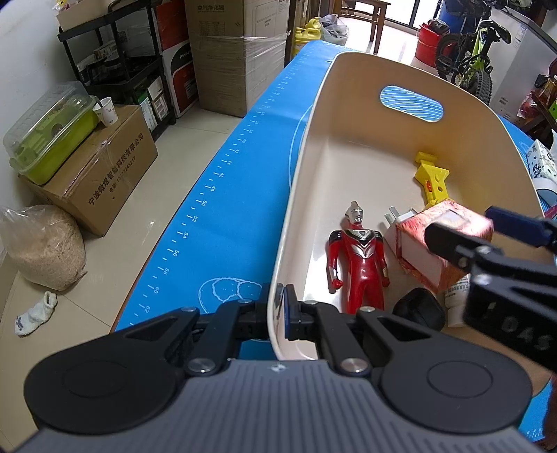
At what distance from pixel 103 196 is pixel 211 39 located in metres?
0.66

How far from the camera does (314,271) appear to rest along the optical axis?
226mm

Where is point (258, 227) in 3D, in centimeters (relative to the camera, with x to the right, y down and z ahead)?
(-2.1, 0.0, 24.9)

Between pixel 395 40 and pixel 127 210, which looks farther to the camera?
pixel 395 40

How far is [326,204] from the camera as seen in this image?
0.26 metres

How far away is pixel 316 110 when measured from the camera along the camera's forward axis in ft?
0.54

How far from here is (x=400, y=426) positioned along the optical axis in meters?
0.04

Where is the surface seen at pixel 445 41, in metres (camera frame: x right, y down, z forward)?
(1.031, -1.156, 1.060)

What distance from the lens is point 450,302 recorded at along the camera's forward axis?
0.642 ft

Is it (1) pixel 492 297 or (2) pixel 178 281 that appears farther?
(2) pixel 178 281

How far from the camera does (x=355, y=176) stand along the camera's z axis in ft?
0.94

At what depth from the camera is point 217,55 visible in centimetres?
79.1

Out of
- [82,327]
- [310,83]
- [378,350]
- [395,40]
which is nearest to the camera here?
[378,350]

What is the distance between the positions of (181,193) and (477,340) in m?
0.85

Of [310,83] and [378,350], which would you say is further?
[310,83]

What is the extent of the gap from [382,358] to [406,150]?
0.991 ft

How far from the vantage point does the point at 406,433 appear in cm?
3.4

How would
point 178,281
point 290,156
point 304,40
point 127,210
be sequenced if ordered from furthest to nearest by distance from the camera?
point 304,40 → point 127,210 → point 290,156 → point 178,281

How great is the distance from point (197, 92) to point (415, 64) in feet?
5.63

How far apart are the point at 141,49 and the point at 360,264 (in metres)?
1.03

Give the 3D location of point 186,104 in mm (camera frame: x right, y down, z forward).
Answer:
(-417, -541, 999)

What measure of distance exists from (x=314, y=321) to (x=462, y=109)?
29.9 centimetres

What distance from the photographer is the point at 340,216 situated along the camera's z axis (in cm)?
25.8
